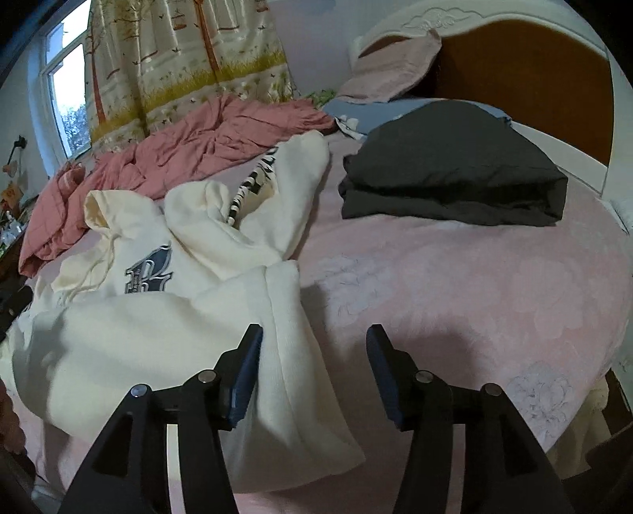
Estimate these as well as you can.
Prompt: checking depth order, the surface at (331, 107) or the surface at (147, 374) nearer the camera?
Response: The surface at (147, 374).

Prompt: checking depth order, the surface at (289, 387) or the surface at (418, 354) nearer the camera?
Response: The surface at (289, 387).

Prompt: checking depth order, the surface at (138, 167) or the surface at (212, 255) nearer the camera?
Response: The surface at (212, 255).

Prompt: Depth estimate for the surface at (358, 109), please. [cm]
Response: 58.3cm.

